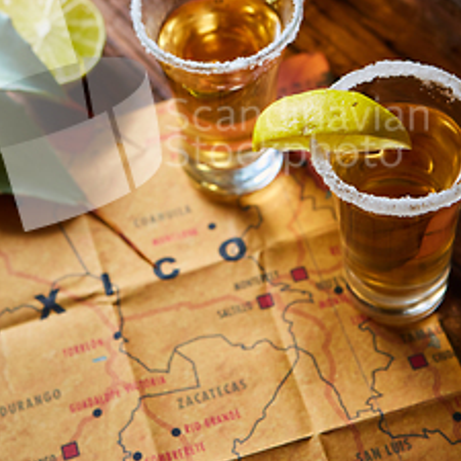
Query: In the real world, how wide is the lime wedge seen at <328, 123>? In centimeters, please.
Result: 1.9
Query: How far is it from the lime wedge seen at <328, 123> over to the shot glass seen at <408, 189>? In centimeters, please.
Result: 5.2
